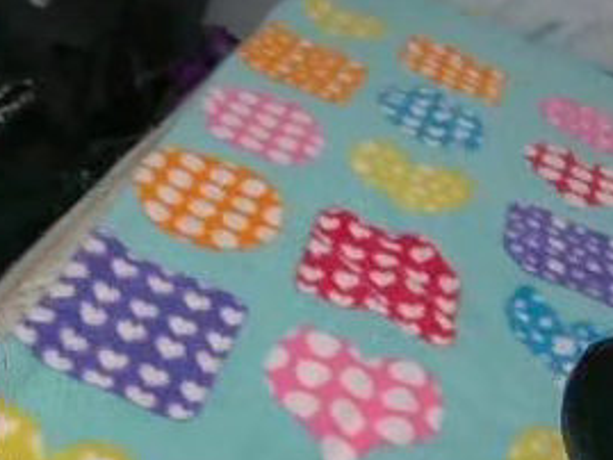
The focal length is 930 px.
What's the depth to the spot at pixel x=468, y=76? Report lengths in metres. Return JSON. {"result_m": 1.192}
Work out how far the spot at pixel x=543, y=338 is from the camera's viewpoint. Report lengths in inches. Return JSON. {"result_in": 30.0}
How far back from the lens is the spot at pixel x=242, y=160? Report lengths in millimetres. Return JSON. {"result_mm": 836}
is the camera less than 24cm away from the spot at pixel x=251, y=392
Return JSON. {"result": false}
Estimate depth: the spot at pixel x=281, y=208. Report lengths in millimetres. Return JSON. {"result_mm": 795}
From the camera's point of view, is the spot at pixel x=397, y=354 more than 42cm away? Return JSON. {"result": true}
